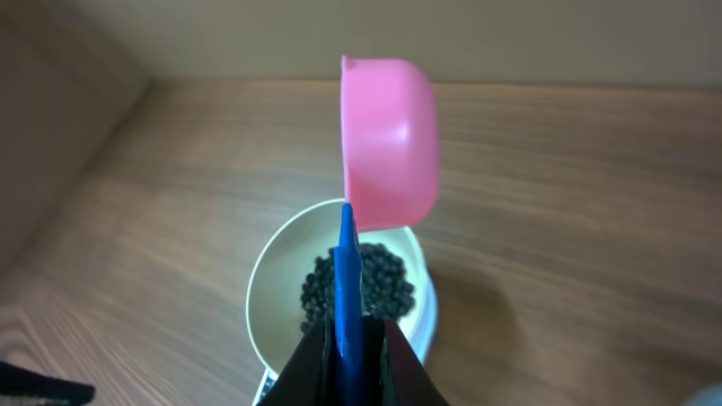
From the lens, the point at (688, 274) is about 302 millimeters away.
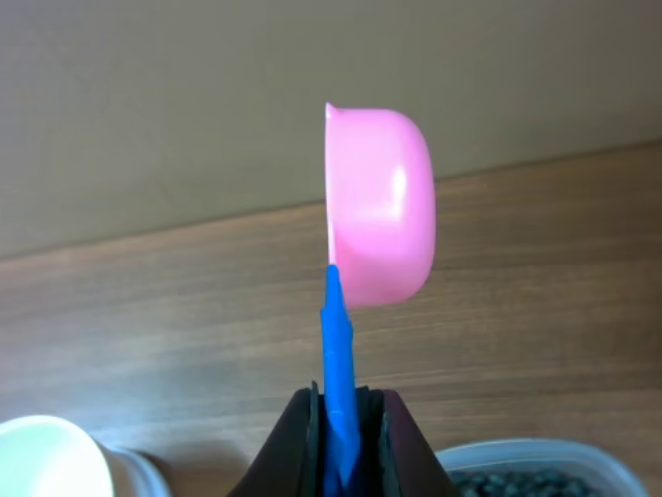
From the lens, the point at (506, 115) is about 430 millimeters away.
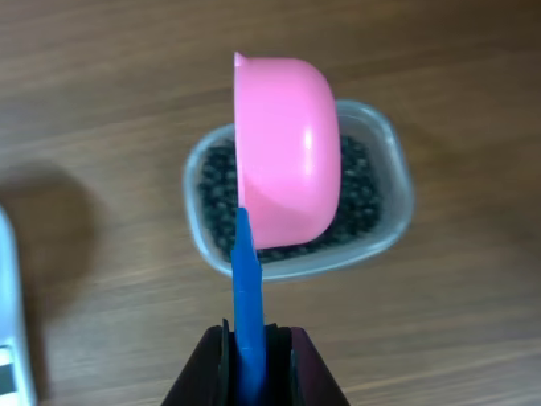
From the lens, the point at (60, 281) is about 378 millimeters away.
